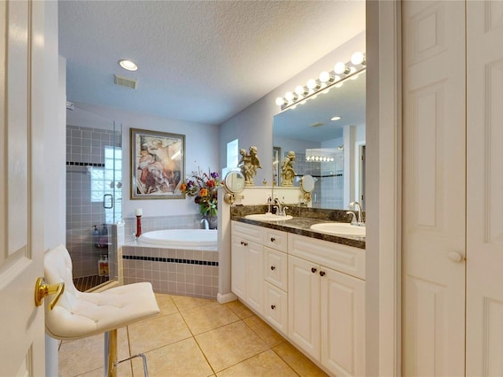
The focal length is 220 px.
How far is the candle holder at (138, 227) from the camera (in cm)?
319.9
